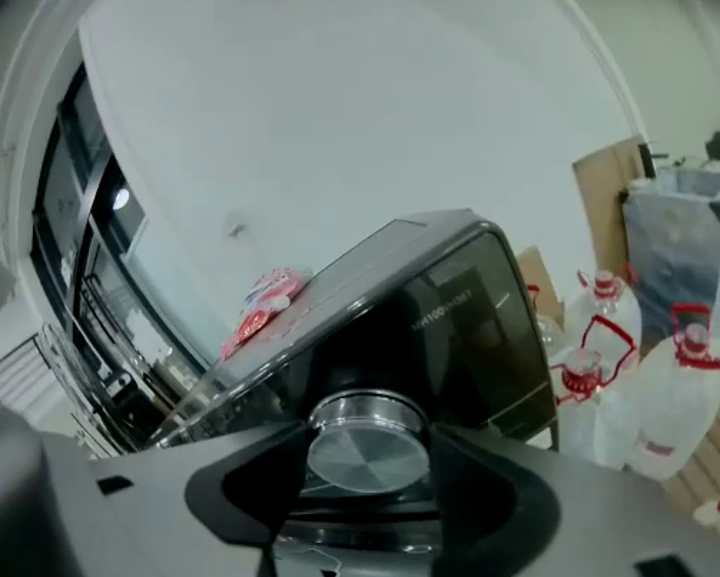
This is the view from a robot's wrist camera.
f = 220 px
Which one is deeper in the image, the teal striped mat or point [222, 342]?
I can't spot any teal striped mat.
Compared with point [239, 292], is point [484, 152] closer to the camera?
yes
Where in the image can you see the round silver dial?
[364, 458]
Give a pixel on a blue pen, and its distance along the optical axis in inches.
There isn't a blue pen in this view.
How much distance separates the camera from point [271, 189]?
About 31 inches.
